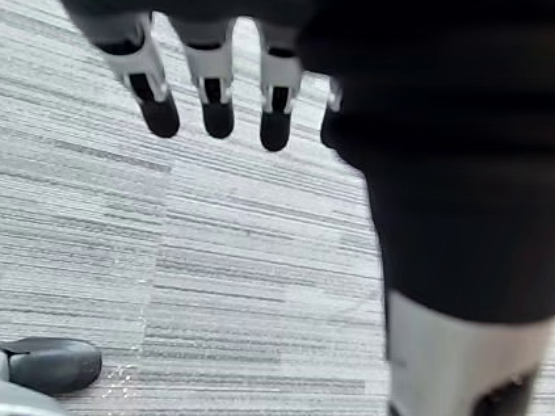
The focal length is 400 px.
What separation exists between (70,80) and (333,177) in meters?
0.45

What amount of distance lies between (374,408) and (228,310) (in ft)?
1.00

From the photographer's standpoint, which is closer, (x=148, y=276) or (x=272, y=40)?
(x=272, y=40)

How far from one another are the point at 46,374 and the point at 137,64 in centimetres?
48.8

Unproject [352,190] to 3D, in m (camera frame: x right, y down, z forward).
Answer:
(0.136, -0.031, 0.724)

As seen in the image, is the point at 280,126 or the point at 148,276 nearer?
the point at 280,126

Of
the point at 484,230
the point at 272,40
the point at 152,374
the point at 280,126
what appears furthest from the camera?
the point at 152,374

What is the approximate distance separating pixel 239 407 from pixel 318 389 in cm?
13.1

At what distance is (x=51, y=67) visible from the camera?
567 millimetres

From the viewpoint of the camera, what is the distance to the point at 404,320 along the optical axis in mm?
57

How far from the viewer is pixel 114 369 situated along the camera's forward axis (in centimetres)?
52.7

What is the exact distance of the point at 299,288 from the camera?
2.131ft

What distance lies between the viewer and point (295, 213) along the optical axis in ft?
2.20

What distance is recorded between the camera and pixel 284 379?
0.61 m

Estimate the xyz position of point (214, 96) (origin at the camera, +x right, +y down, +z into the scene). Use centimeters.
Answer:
(-2.8, -4.8, 17.3)

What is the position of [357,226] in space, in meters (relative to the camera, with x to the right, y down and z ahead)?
(0.144, 0.033, 0.714)

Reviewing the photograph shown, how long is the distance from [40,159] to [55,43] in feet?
0.58

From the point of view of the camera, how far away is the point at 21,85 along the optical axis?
1.795 ft

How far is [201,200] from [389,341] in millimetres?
568

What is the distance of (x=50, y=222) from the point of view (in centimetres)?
52.9

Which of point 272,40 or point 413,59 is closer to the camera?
point 413,59

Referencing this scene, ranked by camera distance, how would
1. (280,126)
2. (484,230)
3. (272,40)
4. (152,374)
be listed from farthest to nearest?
(152,374)
(280,126)
(272,40)
(484,230)

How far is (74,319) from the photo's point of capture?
20.45 inches
